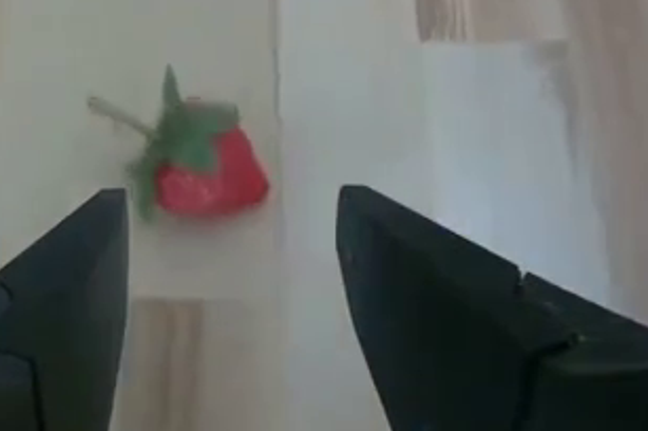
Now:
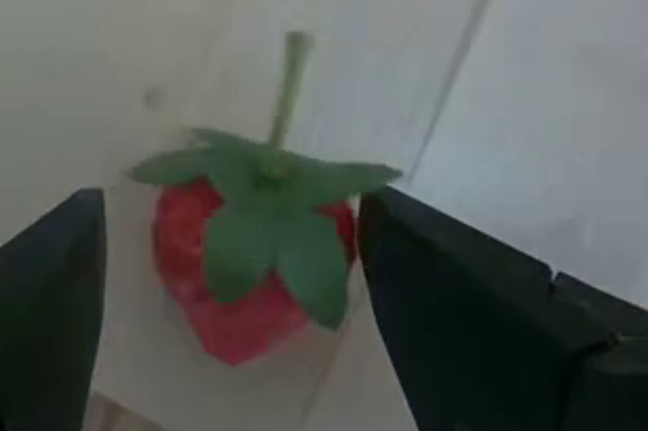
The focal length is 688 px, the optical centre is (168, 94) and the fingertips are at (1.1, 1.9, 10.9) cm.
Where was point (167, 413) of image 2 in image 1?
[203, 288]
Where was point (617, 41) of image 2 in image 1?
out of view
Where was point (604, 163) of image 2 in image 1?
[378, 48]
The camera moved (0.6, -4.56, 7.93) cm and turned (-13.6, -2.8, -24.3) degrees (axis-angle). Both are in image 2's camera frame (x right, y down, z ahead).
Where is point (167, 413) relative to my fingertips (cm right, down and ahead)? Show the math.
In image 1: (203, 288)
Lens distortion: small
With the camera's turn undone = (203, 288) rotated by (13.6, 2.8, 24.3) degrees = (187, 129)
Disparity in y = 129 − 413 = -284 px
Pixels from centre = 129 − 94 = 35 px
Depth = (focal length × move down − pixels from centre × move ahead) / disparity = (688 × (-4.56) − 35 × 7.93) / (-284) = (-3137.28 − 277.55) / (-284) = -3414.83 / (-284) = 12.0 cm
Right of the camera = (x − centre x) × depth / focal length = (167 − 168) × 12.0 / 688 = 0.0 cm
Down from the camera = (y − centre y) × depth / focal length = (413 − 94) × 12.0 / 688 = 5.6 cm
Offset = (right, down, depth) − fingertips = (0.0, 5.6, 12.0) − (1.1, 1.9, 10.9) = (-1.1, 3.7, 1.1) cm
Would the fingertips close on that exact spot? no
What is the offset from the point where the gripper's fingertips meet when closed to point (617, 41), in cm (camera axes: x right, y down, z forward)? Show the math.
In image 1: out of view, so can't triangulate
Estimated depth ≈ 13.0 cm
Right of the camera = (x − centre x) × depth / focal length = (617 − 168) × 13.0 / 688 = 8.5 cm
Down from the camera = (y − centre y) × depth / focal length = (41 − 94) × 13.0 / 688 = -1.0 cm
Offset = (right, down, depth) − fingertips = (8.5, -1.0, 13.0) − (1.1, 1.9, 10.9) = (7.4, -2.9, 2.1) cm
Would the fingertips close on that exact spot? no
